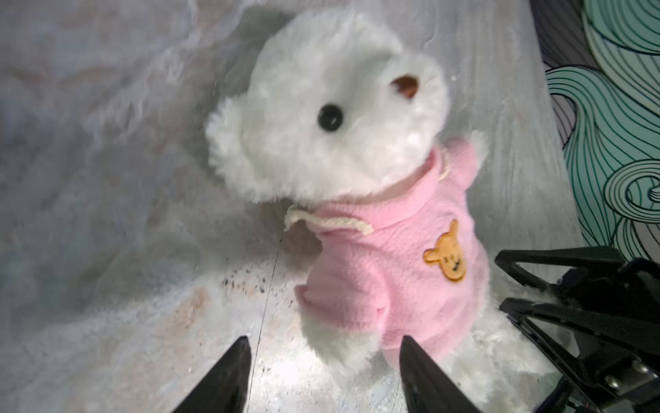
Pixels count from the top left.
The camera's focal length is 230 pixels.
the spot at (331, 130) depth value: 12 cm
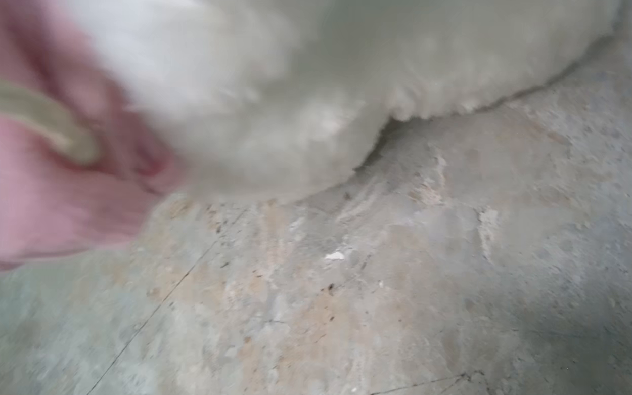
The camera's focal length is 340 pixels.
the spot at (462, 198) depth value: 16 cm
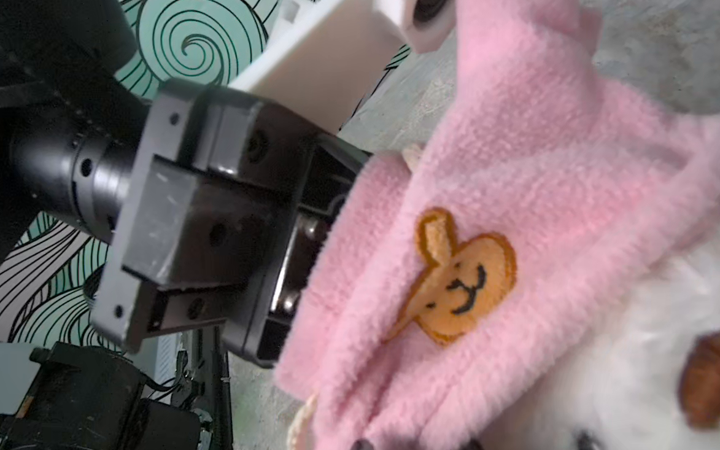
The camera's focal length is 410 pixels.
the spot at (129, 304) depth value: 10 cm
